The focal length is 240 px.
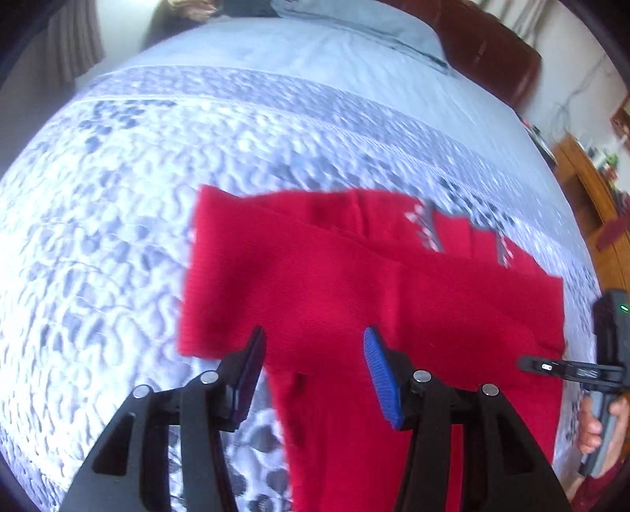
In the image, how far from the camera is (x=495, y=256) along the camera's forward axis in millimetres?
280

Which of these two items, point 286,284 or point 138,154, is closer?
point 286,284

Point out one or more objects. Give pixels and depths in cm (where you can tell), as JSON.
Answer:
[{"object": "red ribbed knitted garment", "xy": [354, 299]}, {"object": "blue-and-white quilted bed cover", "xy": [118, 236], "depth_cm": 16.2}]

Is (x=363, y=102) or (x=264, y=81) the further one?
(x=363, y=102)

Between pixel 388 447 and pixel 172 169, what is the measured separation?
32.0 centimetres

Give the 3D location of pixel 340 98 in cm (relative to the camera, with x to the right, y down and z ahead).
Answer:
(4.6, -30.3, 35.3)

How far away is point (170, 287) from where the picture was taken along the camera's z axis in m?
0.16

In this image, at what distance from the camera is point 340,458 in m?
0.13

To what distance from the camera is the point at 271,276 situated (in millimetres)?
161

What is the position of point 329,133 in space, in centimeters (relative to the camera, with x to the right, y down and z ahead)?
(2.1, -18.6, 29.7)

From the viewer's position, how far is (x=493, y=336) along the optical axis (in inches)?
7.38

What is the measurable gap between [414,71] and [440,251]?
75.1 cm

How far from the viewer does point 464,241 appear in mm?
268

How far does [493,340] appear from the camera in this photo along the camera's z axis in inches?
7.29

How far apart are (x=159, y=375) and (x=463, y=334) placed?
241 mm

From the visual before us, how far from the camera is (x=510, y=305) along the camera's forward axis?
0.760ft

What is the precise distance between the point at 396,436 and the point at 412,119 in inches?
19.96

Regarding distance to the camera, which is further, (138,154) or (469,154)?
(469,154)
